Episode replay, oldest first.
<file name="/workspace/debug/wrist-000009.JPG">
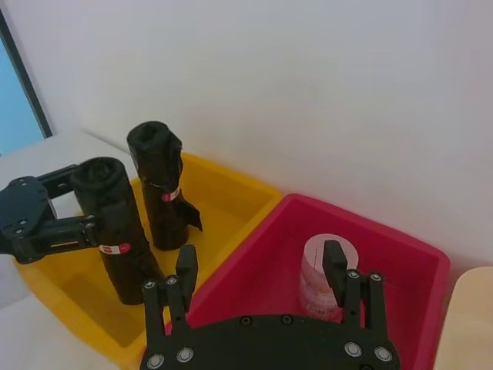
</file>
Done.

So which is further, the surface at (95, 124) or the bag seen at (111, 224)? the surface at (95, 124)
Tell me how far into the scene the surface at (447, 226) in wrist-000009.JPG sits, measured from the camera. approx. 11.5 in
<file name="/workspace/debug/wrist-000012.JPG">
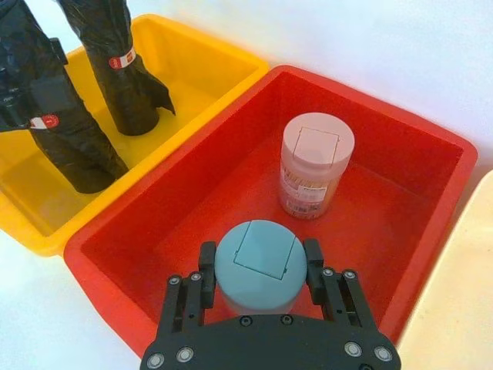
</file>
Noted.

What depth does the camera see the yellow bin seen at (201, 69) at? approx. 13.3 in
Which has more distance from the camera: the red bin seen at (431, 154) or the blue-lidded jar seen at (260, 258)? the red bin
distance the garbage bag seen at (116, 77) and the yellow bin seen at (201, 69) approx. 4.0 in
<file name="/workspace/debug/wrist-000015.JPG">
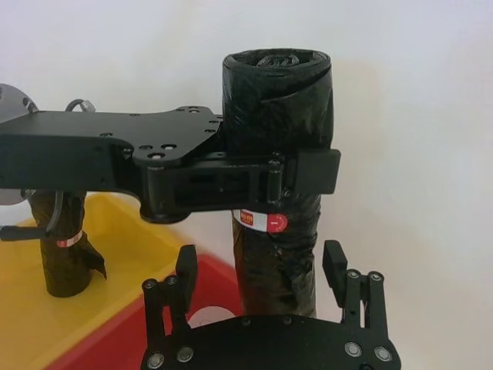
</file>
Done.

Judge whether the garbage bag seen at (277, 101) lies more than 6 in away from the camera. no
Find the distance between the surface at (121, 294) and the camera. approx. 14.5 in
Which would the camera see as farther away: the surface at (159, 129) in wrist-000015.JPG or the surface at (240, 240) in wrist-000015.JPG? the surface at (240, 240) in wrist-000015.JPG
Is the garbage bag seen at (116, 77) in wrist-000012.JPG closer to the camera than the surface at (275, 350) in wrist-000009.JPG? no
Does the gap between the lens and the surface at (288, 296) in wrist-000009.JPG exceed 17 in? no
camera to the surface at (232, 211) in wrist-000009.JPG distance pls approx. 16.6 in
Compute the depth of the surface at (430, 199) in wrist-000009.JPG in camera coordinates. approx. 11.4 in
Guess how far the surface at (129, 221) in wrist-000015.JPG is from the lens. approx. 15.8 in
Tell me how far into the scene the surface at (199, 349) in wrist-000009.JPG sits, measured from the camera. approx. 4.0 in
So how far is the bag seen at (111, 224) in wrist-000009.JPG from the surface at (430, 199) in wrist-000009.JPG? approx. 11.4 in
